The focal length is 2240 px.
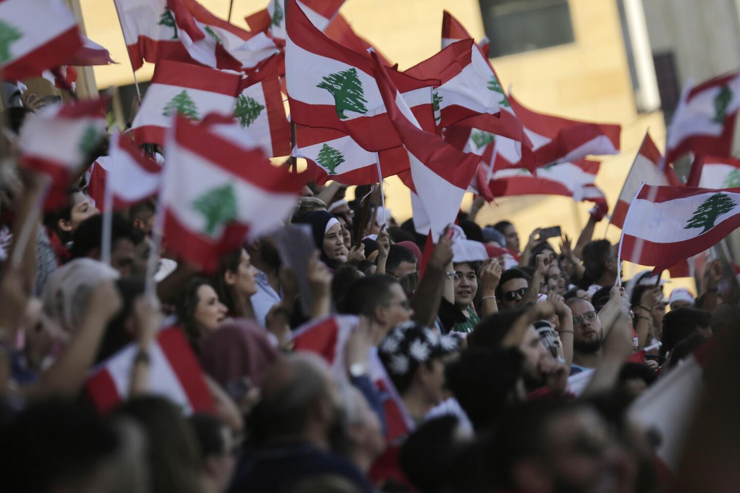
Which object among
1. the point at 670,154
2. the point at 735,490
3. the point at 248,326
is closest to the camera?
the point at 735,490

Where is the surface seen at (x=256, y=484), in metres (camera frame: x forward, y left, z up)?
(6.66, 0.34, -0.71)

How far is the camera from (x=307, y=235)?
31.9 ft

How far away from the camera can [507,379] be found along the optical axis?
28.2 ft

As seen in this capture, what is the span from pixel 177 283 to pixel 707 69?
152ft

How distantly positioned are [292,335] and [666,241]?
5.82 metres

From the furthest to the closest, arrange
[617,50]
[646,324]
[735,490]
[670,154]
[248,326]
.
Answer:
[617,50]
[646,324]
[670,154]
[248,326]
[735,490]

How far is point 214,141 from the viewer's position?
8.06 metres

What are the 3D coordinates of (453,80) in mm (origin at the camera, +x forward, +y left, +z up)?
(16234, -605, 1205)

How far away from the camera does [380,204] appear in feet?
69.7

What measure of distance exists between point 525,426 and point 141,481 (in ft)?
4.29

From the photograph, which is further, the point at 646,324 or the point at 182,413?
the point at 646,324

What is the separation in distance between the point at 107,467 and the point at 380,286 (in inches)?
171

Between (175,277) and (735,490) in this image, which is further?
(175,277)

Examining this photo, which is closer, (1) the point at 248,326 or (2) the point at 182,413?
(2) the point at 182,413

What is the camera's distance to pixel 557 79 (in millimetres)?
43187

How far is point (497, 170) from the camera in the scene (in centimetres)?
2000

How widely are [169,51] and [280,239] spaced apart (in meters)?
6.24

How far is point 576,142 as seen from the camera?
2037 cm

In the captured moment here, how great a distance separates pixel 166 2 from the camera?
52.4ft

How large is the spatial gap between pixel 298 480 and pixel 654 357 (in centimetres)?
887

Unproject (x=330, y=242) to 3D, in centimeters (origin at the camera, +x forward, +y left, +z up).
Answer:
(1468, 26, 3)

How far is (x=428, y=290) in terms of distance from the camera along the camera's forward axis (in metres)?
11.0
